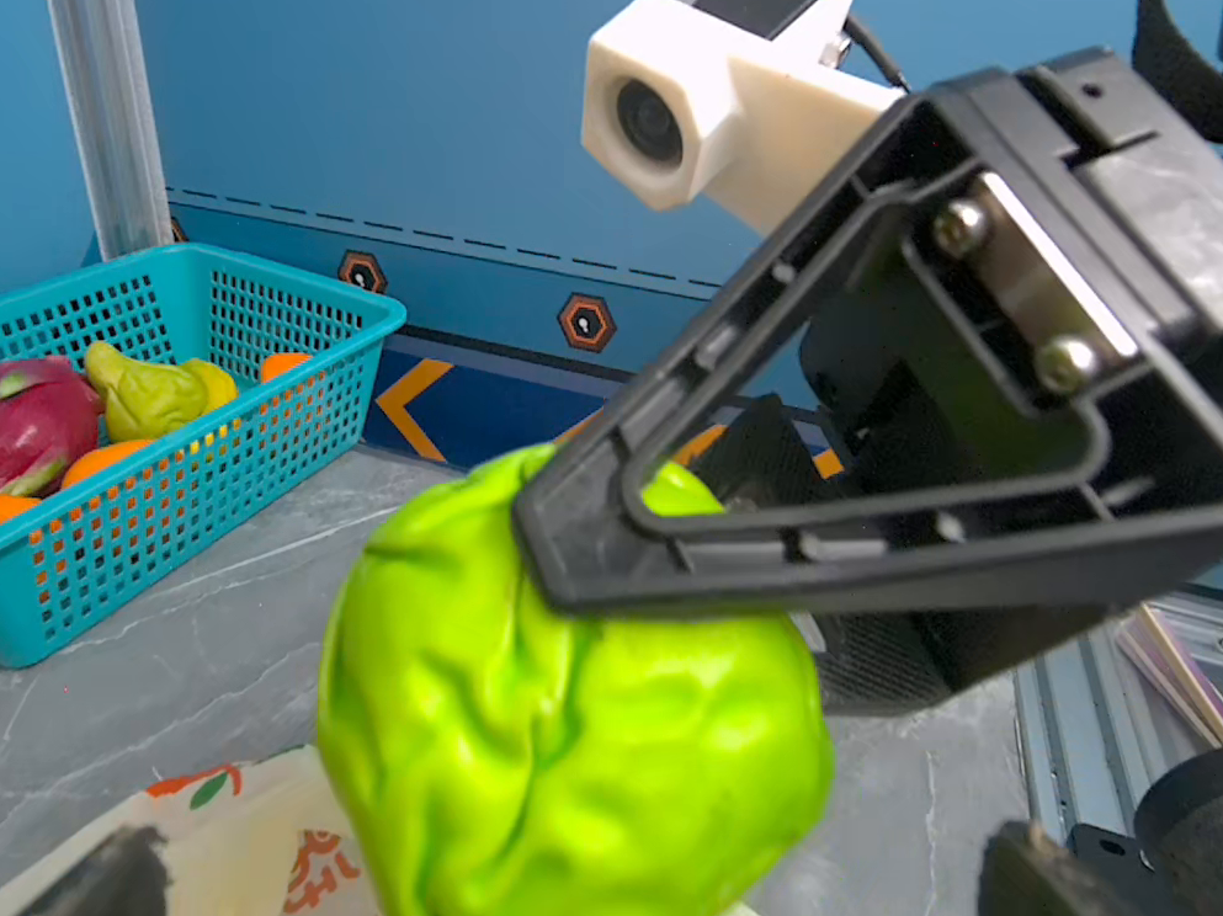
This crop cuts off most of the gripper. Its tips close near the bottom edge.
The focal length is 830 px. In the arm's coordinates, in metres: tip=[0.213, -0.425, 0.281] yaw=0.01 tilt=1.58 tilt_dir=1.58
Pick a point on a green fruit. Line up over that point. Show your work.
Green fruit: pixel (583, 771)
Spot straight below the gripper: (568, 878)
Gap right in the picture ≈ 0.001 m
Gap up in the picture ≈ 0.003 m
Picture right, in the arm's axes = (cos(yaw), sin(yaw)) = (cos(0.01), sin(0.01)) = (1.000, 0.010)
Picture up, in the arm's axes = (-sin(yaw), cos(yaw)) = (-0.010, 1.000)
Move = gap right * picture right + gap up * picture up = 0.001 * (1.000, 0.010) + 0.003 * (-0.010, 1.000) = (0.001, 0.003) m
Goal = tip + move = (0.213, -0.425) + (0.001, 0.003) = (0.214, -0.422) m
Distance to move = sqrt(0.001^2 + 0.003^2) = 0.003 m
Lined up before the move (within 0.02 m)? 0.003 < 0.02, so yes
